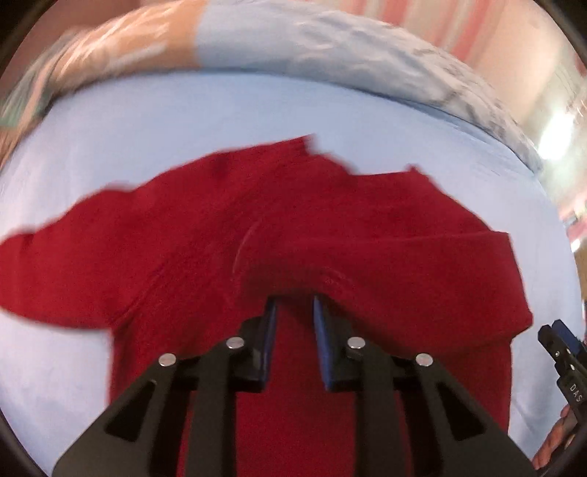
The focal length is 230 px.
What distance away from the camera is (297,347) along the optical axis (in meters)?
0.13

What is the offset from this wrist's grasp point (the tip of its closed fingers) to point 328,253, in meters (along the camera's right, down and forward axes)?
(0.026, -0.026, 0.034)

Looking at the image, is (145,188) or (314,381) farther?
(145,188)

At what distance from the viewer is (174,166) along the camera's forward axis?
8.04 inches

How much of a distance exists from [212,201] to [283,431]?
18.2 centimetres

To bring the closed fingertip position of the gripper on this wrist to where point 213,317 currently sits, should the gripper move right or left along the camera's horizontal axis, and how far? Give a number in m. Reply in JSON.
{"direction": "left", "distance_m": 0.053}

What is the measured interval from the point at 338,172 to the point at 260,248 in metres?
0.11

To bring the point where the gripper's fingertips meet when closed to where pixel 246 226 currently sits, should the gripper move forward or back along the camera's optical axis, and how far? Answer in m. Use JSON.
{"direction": "forward", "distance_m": 0.042}

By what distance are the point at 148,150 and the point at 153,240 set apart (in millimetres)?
134

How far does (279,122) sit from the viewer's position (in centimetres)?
26.1

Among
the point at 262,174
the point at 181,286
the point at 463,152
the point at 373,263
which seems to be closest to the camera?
the point at 181,286

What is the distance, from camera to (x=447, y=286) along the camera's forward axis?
0.16 m

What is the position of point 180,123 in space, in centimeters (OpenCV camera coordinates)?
(-14.9, -15.4, 24.2)

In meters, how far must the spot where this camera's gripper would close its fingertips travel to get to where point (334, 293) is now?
0.03

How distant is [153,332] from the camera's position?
124 millimetres

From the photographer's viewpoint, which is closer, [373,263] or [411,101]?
[373,263]

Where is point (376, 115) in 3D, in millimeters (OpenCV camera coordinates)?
(138, -208, 317)

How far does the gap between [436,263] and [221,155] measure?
22.6 cm

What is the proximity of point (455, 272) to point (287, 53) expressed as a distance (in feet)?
1.37

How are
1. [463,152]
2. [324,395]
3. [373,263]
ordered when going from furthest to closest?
[463,152] > [373,263] > [324,395]

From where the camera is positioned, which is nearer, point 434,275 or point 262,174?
point 434,275

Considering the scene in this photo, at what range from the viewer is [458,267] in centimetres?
16.9

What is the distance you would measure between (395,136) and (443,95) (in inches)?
9.25

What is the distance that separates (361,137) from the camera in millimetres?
274

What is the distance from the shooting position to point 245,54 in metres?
0.30

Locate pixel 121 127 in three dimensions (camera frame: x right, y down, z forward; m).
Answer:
(-0.255, -0.169, 0.231)

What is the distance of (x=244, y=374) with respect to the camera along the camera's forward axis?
0.213 feet
